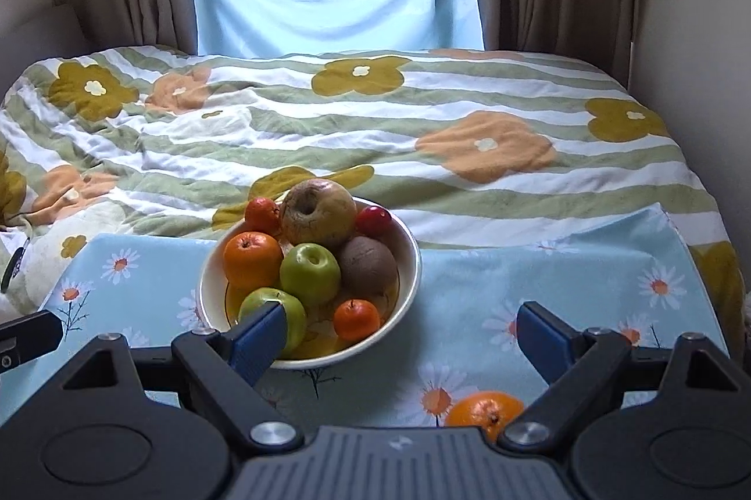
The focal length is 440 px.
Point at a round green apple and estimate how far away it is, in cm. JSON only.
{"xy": [311, 274], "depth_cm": 33.6}
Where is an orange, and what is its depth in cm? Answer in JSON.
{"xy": [492, 410], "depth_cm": 24.0}
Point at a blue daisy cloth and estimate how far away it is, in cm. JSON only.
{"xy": [627, 274], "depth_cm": 37.3}
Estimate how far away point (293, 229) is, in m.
0.37
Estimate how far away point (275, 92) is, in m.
1.11
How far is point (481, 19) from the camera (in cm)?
142.3
